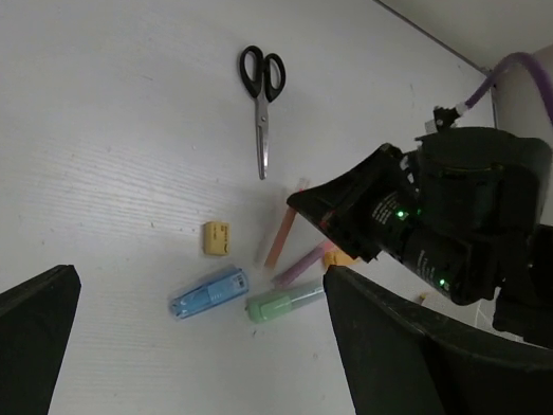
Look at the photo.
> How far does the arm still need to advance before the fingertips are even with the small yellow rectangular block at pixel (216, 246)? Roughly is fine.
16 centimetres
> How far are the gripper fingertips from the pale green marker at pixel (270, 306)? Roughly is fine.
29 centimetres
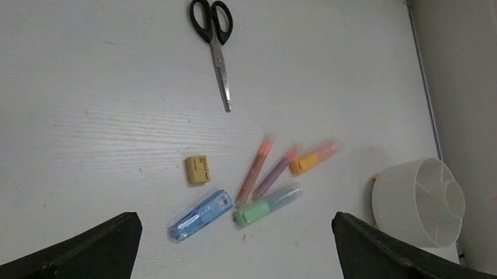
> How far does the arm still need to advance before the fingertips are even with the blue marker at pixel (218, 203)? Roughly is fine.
14 centimetres
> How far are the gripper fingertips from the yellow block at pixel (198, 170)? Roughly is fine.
24 centimetres
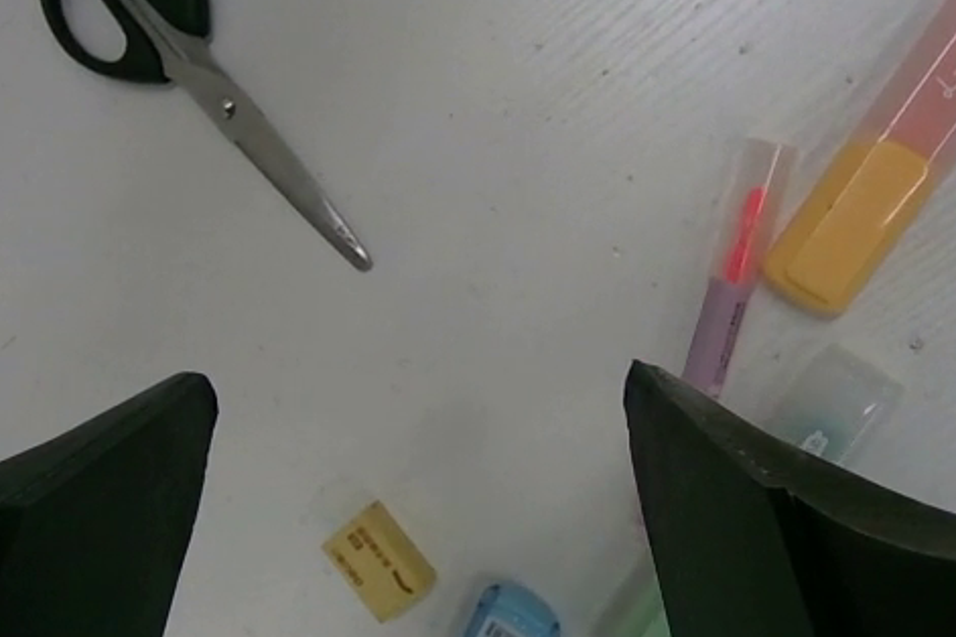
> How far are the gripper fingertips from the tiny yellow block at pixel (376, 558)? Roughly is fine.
13 centimetres
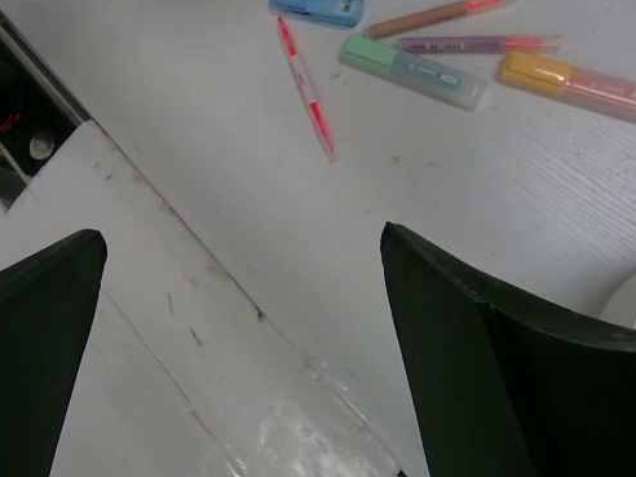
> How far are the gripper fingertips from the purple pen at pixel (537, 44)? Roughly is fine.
33 centimetres
